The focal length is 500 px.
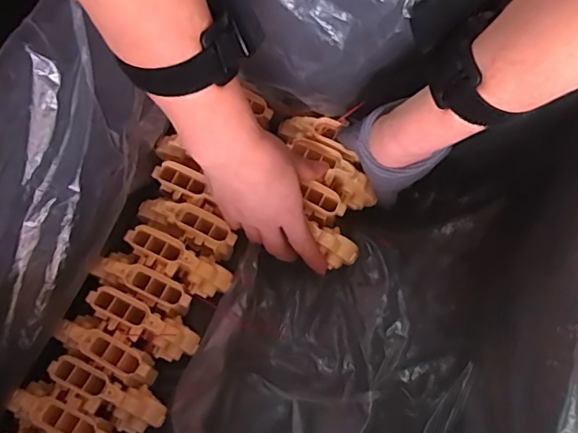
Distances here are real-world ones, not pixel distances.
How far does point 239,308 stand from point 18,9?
473 mm

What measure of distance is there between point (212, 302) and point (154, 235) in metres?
0.085

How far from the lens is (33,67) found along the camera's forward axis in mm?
351

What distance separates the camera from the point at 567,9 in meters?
0.226

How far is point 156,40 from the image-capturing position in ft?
0.903

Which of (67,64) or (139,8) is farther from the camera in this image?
(67,64)

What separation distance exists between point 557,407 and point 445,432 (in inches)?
5.92

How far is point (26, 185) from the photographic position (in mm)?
380

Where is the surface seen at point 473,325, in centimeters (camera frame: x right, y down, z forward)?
(16.0, 9.4, 42.4)

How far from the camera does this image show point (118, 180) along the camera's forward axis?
0.430 metres

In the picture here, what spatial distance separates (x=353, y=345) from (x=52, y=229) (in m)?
0.289

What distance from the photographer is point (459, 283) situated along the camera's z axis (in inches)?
17.90

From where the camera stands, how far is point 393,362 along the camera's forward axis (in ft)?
1.519

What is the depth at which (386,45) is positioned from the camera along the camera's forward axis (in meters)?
0.387

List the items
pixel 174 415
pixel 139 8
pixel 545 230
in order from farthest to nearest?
pixel 174 415, pixel 545 230, pixel 139 8

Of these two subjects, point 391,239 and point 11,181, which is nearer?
point 11,181

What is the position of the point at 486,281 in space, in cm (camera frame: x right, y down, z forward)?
(17.3, 5.7, 42.9)

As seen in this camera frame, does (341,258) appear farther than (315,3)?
Yes

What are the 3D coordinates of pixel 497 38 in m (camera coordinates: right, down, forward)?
(0.114, -0.097, 0.271)

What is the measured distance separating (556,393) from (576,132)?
0.667 ft

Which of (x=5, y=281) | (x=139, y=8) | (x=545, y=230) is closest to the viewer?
(x=139, y=8)

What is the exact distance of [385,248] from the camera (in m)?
0.515

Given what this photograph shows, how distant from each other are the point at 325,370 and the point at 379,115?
24.1cm
